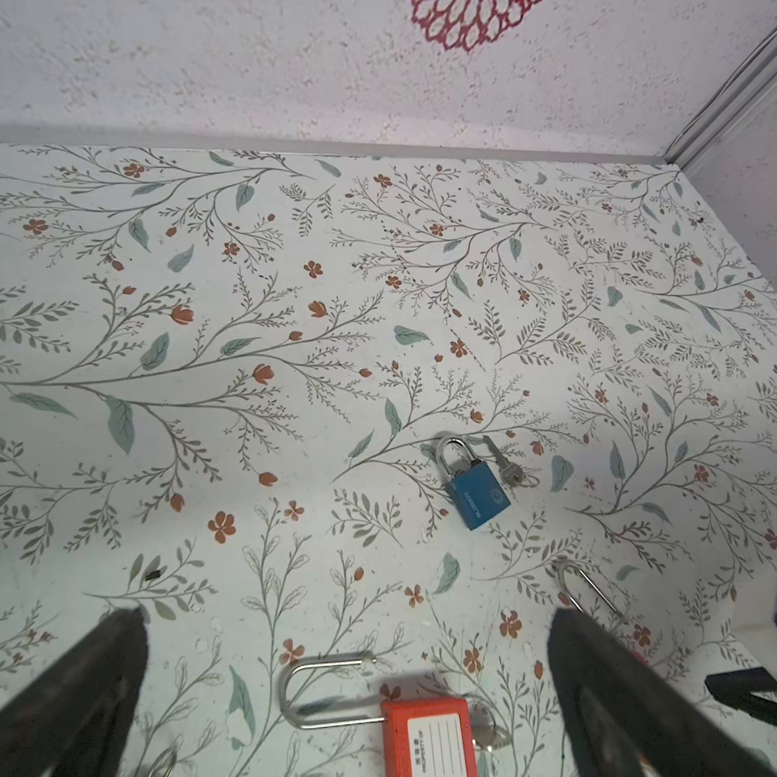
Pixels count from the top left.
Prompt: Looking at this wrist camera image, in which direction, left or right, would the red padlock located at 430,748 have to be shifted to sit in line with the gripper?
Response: left

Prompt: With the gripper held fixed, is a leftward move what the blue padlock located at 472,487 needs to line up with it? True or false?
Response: true

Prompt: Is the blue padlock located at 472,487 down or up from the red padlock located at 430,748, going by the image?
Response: up

